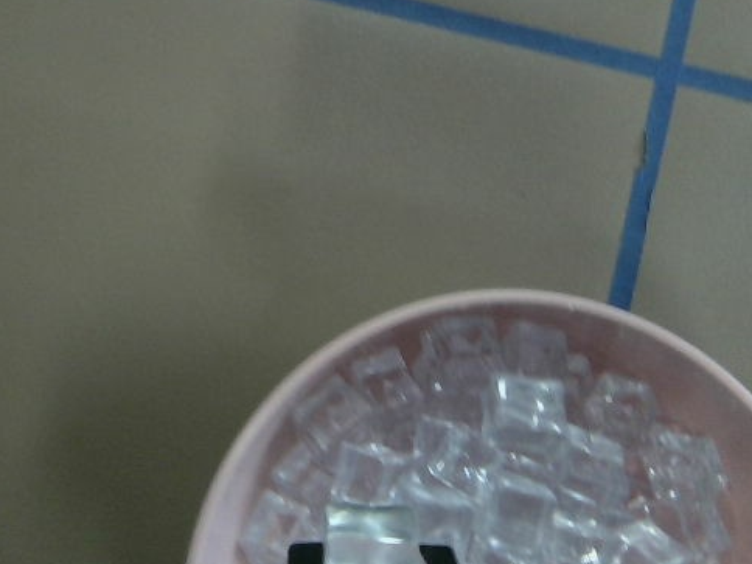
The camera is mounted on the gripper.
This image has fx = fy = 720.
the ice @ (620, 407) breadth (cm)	2.3
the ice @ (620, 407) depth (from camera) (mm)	263
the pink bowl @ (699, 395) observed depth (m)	0.234
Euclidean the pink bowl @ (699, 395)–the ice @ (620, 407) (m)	0.034
